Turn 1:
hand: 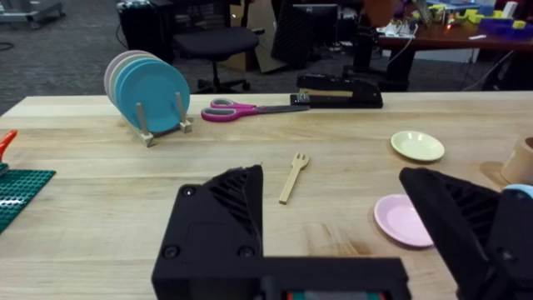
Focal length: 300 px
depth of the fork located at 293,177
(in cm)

43.6 cm

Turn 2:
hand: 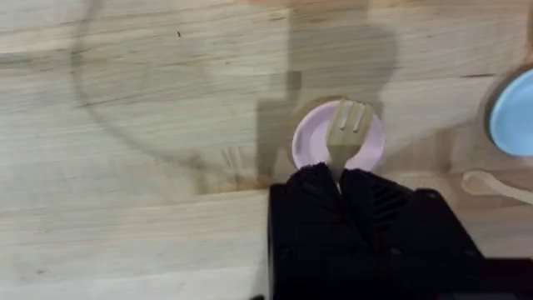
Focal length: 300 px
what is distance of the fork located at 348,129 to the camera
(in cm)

19.7 cm

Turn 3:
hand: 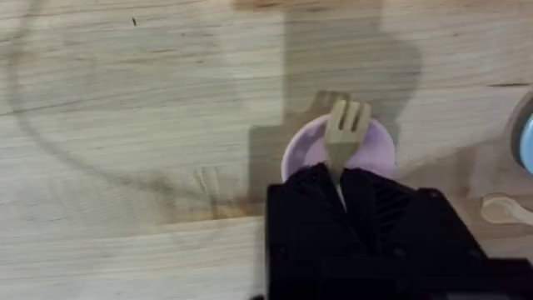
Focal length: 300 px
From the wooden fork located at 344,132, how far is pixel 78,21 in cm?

17.1 cm

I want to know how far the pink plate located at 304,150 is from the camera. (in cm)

20.6 cm

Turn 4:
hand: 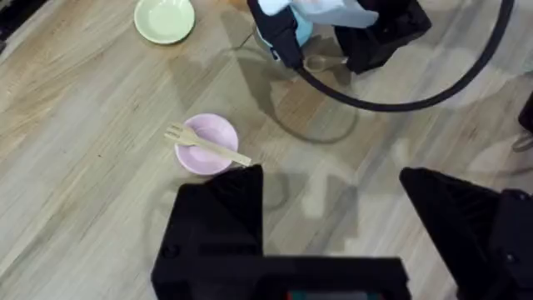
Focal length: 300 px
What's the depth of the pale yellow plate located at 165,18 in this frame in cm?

41.5 cm

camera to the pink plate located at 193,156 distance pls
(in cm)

38.7 cm

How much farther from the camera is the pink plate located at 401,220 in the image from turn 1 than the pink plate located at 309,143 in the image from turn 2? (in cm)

10.5 cm

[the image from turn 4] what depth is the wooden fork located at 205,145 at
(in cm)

38.0 cm

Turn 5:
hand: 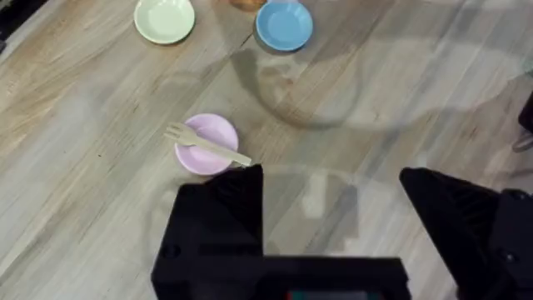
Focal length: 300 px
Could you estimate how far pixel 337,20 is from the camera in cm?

44.1 cm

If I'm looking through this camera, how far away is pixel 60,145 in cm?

37.9 cm

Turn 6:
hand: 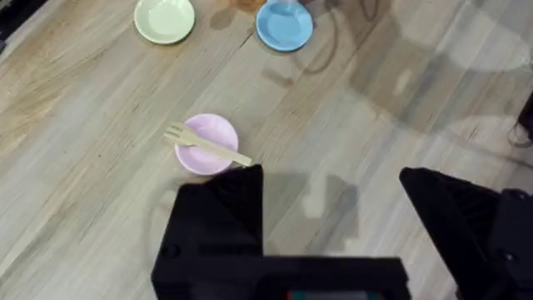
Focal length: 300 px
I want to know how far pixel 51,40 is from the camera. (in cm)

40.0 cm

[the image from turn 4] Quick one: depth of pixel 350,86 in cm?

42.5 cm

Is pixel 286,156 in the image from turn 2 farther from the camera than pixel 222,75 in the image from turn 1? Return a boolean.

false

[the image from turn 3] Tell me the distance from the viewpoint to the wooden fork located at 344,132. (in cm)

19.9 cm

